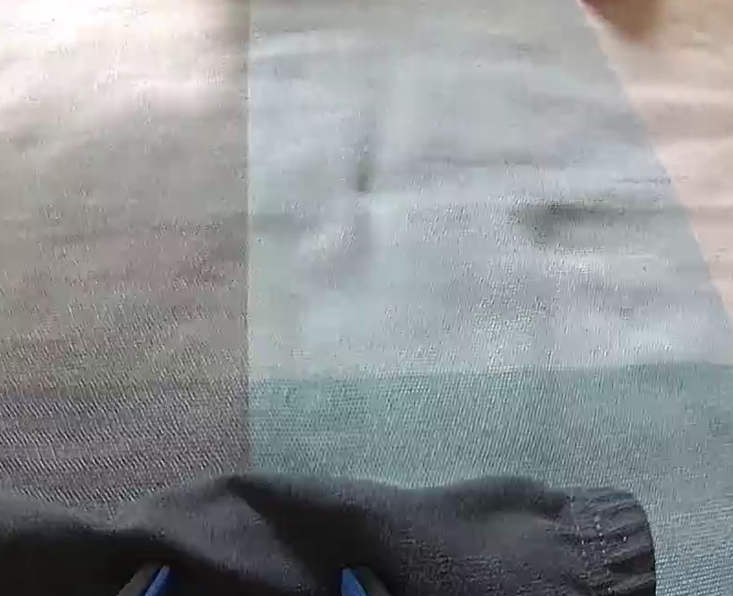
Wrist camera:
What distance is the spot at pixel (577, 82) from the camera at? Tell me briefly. The distance from the camera to the spot at pixel (577, 82) is 293 mm.
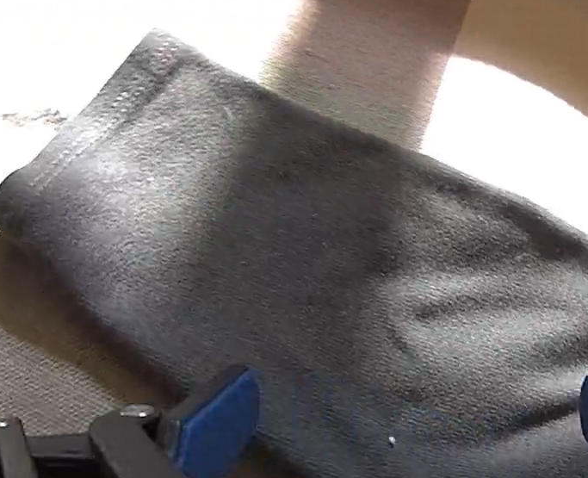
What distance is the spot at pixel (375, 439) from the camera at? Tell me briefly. The distance from the camera to the spot at pixel (375, 439) is 176 mm.
